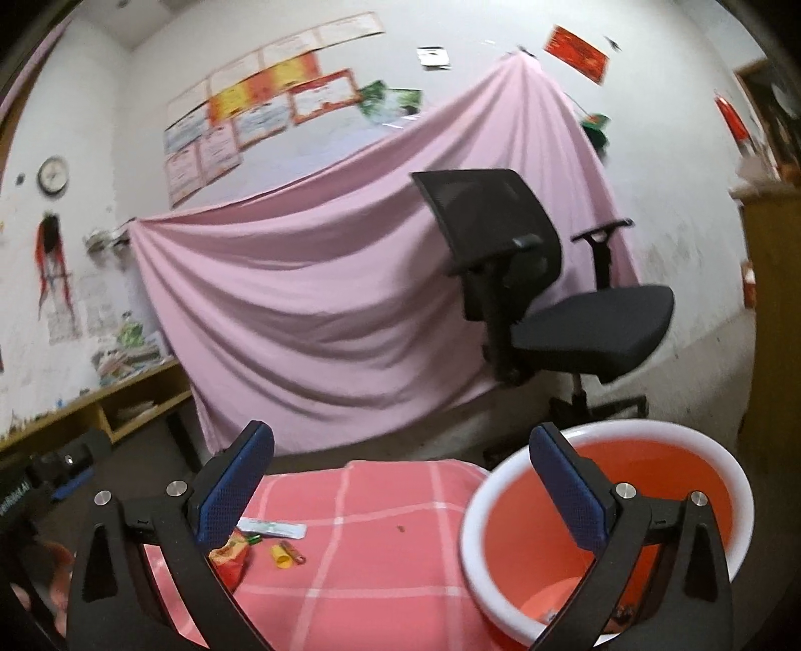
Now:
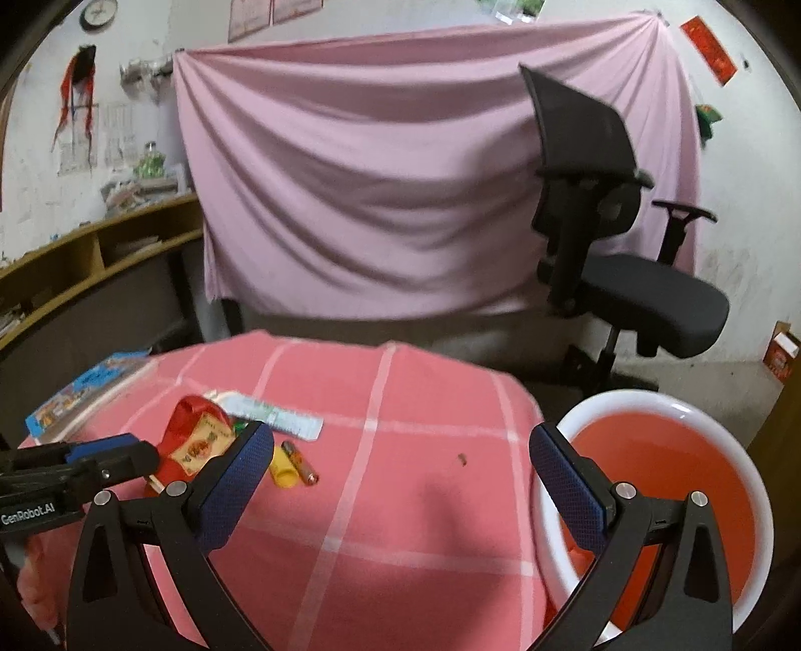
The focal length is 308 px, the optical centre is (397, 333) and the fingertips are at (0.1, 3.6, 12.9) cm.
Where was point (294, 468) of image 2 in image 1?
[287, 555]
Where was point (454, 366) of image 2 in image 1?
[398, 468]
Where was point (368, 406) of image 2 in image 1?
[336, 509]
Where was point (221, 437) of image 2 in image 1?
[238, 543]
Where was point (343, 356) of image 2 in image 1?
[316, 479]
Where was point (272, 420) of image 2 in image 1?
[271, 530]
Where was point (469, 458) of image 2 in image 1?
[406, 527]
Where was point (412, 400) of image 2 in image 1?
[366, 497]
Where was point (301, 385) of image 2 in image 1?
[289, 505]
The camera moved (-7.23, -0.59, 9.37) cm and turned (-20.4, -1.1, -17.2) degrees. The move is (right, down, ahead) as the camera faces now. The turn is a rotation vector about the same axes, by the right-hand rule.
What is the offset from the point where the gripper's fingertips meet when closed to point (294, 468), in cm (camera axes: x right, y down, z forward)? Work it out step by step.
Same point in image 1: (287, 555)
Lens distortion: too large to triangulate
Depth ≈ 17.2 cm
Right of the camera ≈ -6.5 cm
Down from the camera ≈ 8.5 cm
Offset = (right, down, depth) − fingertips = (-6.5, 8.5, 17.2) − (0.1, 3.6, 12.9) = (-6.6, 4.9, 4.3) cm
Between the fingers? no
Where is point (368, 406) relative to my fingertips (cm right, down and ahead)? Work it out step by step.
Same point in image 1: (336, 509)
Lens distortion: too large to triangulate
Depth ≈ 23.3 cm
Right of the camera = (x − centre x) × depth / focal length = (368 − 397) × 23.3 / 308 = -2.2 cm
Down from the camera = (y − centre y) × depth / focal length = (406 − 333) × 23.3 / 308 = 5.5 cm
Offset = (right, down, depth) − fingertips = (-2.2, 5.5, 23.3) − (0.1, 3.6, 12.9) = (-2.3, 1.9, 10.4) cm
Between the fingers? no
